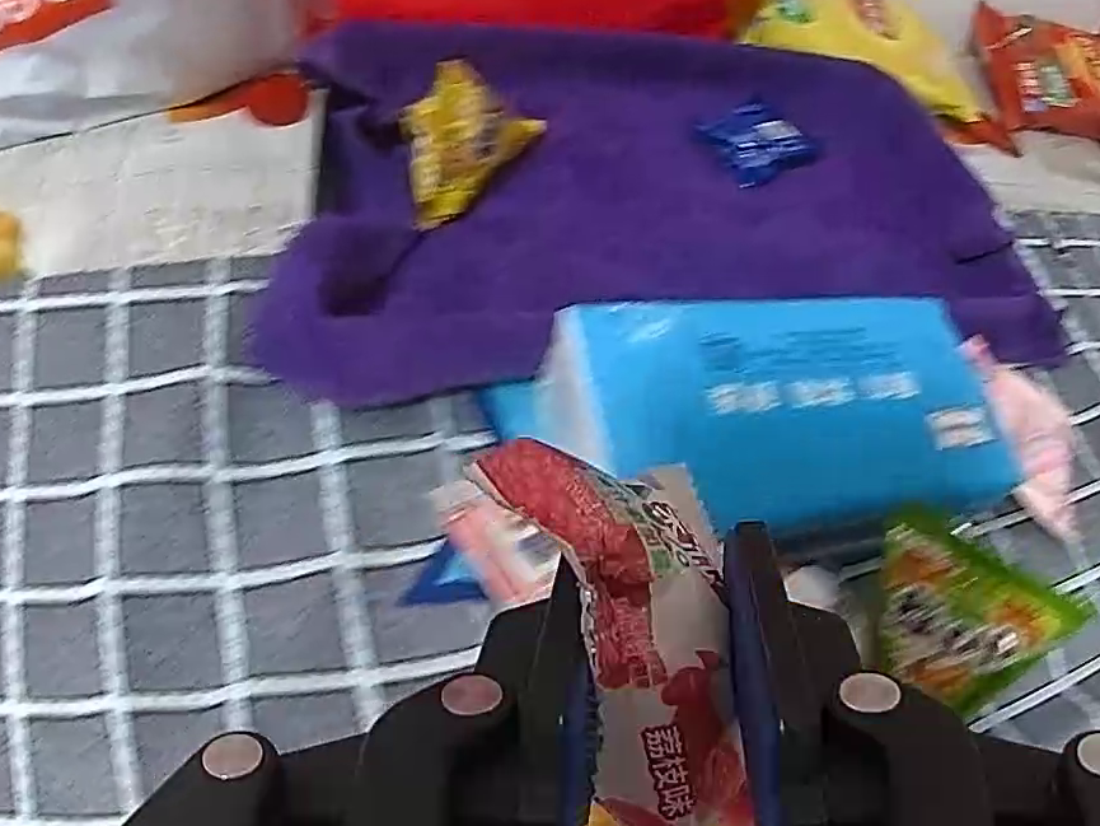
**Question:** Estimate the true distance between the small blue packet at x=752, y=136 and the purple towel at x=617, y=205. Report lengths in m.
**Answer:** 0.092 m

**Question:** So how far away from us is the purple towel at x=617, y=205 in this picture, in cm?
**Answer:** The depth is 36.5 cm.

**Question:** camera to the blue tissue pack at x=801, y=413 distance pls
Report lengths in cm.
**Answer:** Roughly 24.5 cm.

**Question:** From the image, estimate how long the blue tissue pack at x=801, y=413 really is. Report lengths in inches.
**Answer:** Looks like 6.4 in.

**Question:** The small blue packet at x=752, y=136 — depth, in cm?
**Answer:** I'd say 40.6 cm.

